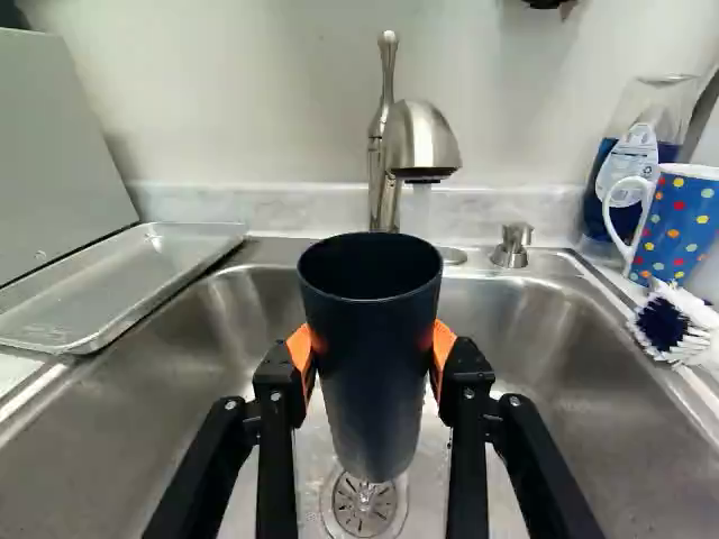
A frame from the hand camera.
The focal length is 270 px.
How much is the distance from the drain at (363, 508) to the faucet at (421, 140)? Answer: 0.415 metres
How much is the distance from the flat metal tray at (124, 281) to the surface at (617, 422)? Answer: 0.655 metres
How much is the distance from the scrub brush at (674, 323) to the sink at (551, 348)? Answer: 0.155 metres
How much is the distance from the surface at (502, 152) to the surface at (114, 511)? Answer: 0.689 metres
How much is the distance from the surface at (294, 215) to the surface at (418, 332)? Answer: 0.451 metres
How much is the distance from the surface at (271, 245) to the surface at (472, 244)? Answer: 0.362 metres
